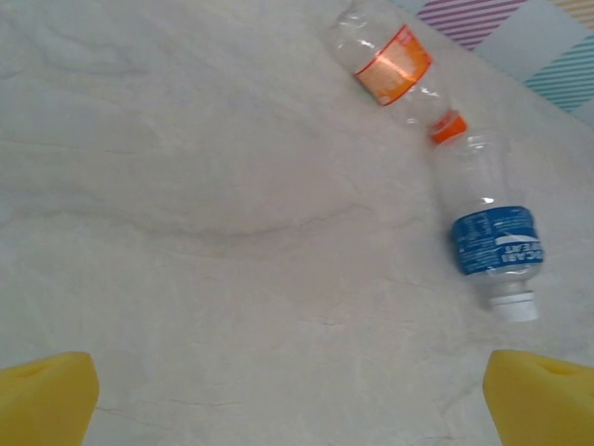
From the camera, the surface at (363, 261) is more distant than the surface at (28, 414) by 23.9 centimeters.
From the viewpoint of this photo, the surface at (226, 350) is 24.3 centimeters away.
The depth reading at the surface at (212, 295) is 25.0 centimeters.
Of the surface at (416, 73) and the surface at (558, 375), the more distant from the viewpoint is the surface at (416, 73).
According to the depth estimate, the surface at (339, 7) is 39.9 centimeters from the camera.
